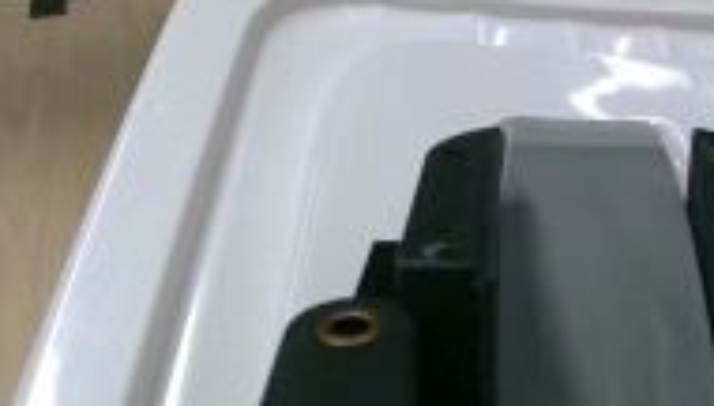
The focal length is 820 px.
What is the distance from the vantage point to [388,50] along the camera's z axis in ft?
0.55

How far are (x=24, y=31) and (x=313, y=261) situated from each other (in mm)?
488

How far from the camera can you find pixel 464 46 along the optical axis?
6.55 inches

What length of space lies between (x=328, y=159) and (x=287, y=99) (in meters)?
0.02

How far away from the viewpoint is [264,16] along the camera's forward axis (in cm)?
17.2

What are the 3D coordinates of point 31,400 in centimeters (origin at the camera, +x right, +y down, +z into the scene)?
(-3.7, 2.3, 10.5)

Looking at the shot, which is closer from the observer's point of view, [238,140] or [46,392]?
[46,392]

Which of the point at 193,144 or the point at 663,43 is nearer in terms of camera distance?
the point at 193,144

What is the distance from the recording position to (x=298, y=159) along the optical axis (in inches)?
5.77

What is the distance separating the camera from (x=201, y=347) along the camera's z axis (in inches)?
4.55

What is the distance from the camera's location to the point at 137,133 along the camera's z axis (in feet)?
0.48

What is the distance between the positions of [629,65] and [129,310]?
105 millimetres

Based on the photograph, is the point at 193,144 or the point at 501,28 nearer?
the point at 193,144

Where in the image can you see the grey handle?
[591,306]

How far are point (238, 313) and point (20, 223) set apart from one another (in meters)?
0.36

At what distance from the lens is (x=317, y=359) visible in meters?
0.07

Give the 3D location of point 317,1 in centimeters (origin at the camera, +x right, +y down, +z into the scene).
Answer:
(-0.8, -4.3, 17.6)

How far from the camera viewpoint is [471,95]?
158mm
